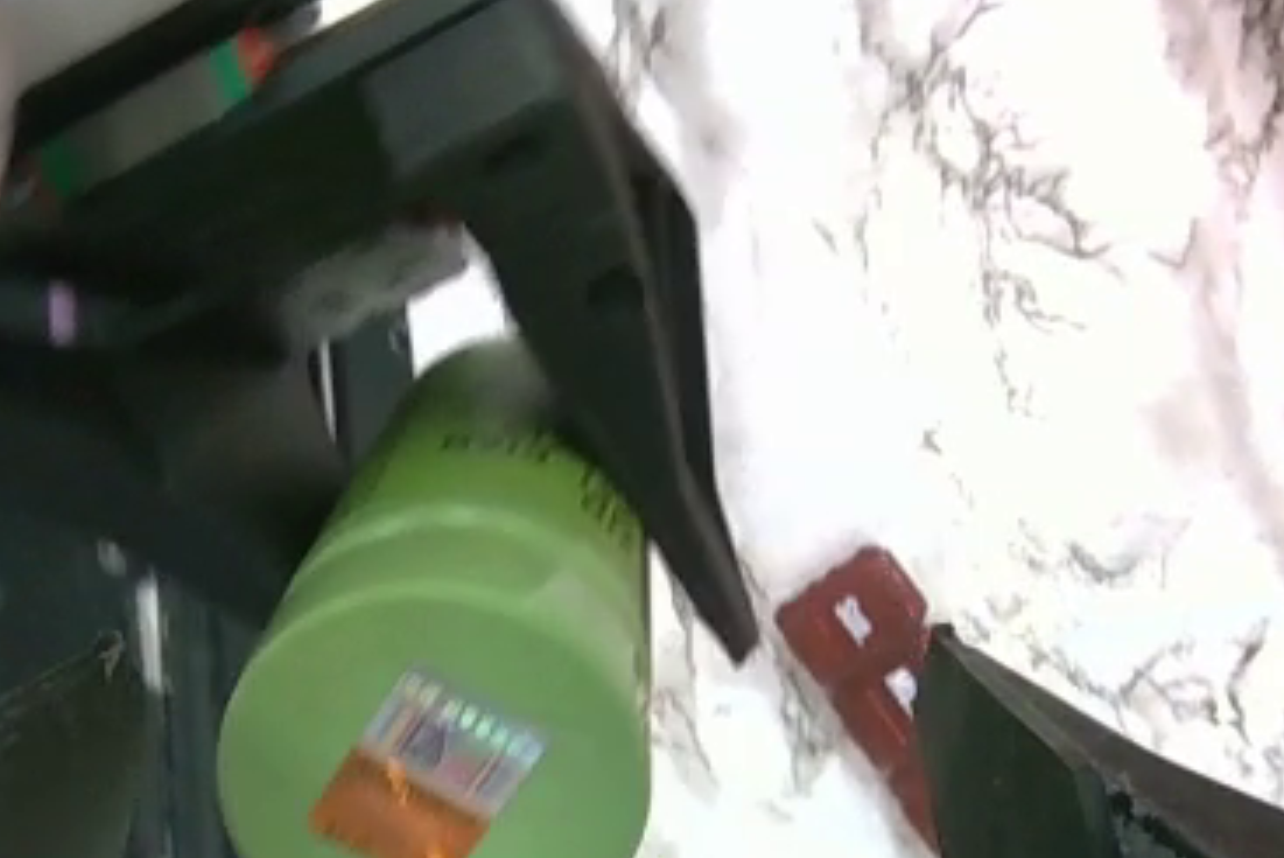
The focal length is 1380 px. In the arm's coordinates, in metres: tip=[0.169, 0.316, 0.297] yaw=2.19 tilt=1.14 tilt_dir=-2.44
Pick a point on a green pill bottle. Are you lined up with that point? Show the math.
Green pill bottle: at (439, 719)
Going straight down, the gripper lands at: (527, 679)
Error right in the picture ≈ -0.010 m
Error up in the picture ≈ -0.004 m
Picture right, in the arm's axes = (cos(yaw), sin(yaw)) = (cos(2.19), sin(2.19)) = (-0.580, 0.814)
Picture up, in the arm's axes = (-sin(yaw), cos(yaw)) = (-0.814, -0.580)
Move = error right × picture right + error up × picture up = -0.010 × (-0.580, 0.814) + (-0.004) × (-0.814, -0.580) = (0.009, -0.006) m
Target = tip + move = (0.169, 0.316) + (0.009, -0.006) = (0.178, 0.310) m
Distance to move = √(0.009² + (-0.006)²) = 0.011 m
Lined up (within 0.02 m)? 0.011 < 0.02, so yes
